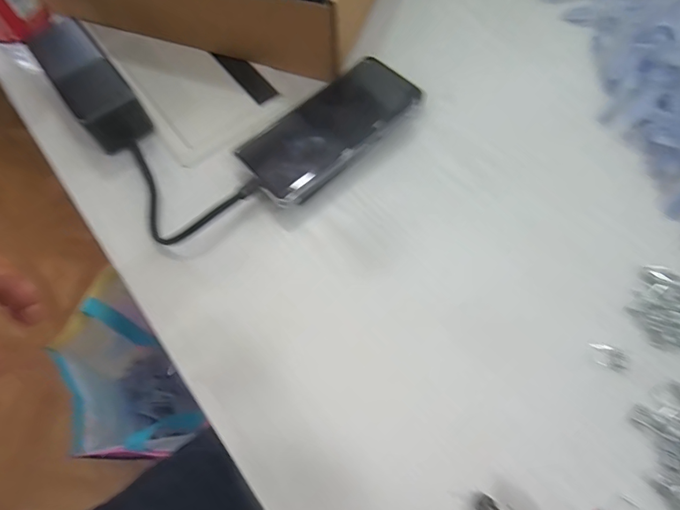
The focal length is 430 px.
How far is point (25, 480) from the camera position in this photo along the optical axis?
942 millimetres

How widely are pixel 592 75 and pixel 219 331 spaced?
0.415 meters

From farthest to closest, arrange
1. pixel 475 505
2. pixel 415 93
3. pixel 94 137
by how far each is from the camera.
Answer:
pixel 415 93 → pixel 94 137 → pixel 475 505

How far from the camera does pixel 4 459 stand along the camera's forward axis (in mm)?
934

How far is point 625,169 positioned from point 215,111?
382 millimetres

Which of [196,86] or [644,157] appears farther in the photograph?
[196,86]

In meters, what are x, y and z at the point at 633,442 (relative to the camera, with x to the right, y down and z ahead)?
(0.195, 0.125, 0.286)

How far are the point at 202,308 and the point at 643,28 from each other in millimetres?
488

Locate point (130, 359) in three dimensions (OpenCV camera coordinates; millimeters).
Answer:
(-448, 224, 920)

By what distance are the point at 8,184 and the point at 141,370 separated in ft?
2.855

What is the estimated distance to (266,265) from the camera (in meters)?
0.351

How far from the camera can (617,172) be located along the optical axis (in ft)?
1.254

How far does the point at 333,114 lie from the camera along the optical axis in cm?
39.3

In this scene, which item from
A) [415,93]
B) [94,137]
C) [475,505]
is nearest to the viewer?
[475,505]

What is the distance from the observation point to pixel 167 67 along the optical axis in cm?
44.7

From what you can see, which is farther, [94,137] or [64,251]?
[64,251]

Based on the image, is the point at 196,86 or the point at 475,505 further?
the point at 196,86

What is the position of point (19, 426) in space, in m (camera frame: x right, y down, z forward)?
(-0.708, 0.378, 0.950)

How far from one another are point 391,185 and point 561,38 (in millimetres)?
247

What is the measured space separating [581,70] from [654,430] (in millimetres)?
324

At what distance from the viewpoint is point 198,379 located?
312 mm

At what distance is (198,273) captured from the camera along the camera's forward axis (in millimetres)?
345

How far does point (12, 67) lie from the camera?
0.432 metres
